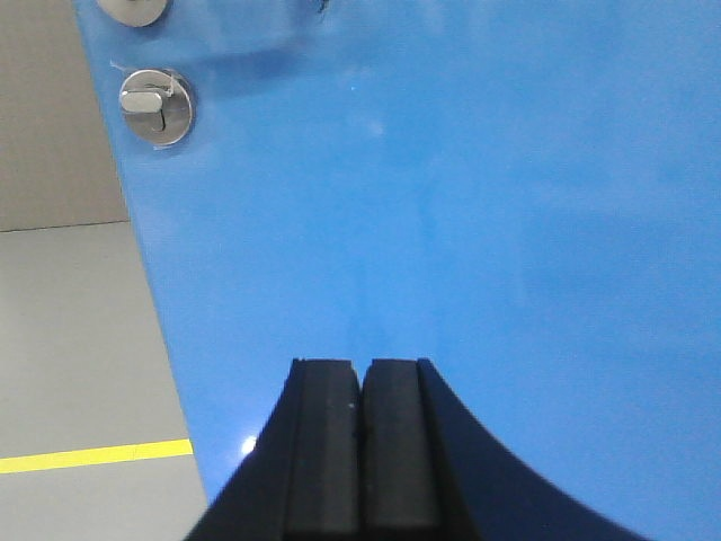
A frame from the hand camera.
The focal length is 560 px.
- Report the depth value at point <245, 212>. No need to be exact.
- 44 centimetres.
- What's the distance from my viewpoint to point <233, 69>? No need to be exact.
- 39 centimetres.
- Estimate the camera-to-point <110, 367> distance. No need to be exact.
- 181 centimetres.
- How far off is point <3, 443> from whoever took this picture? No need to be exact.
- 153 centimetres.
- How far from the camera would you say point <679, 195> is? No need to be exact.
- 41 centimetres.
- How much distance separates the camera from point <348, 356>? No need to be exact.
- 48 centimetres.
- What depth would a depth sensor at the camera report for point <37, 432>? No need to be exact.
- 156 centimetres.
